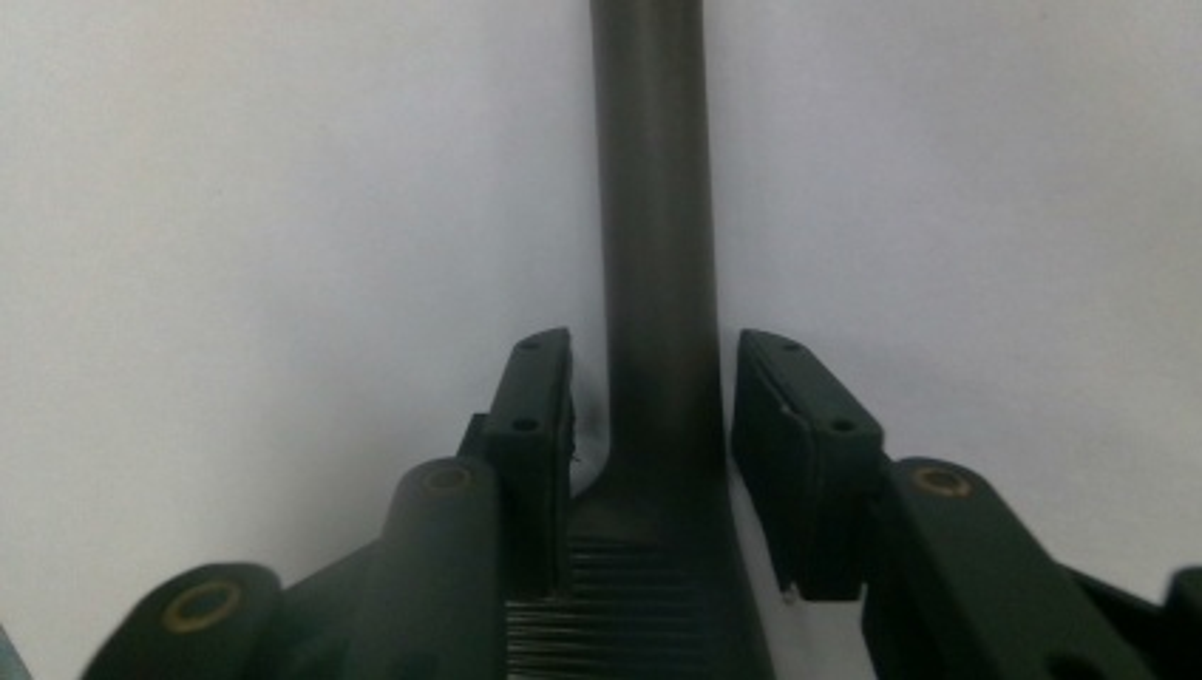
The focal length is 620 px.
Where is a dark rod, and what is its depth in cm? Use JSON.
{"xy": [647, 58], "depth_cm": 8.6}
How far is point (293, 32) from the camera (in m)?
0.126
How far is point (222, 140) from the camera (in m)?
0.127
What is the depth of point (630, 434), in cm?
8.7
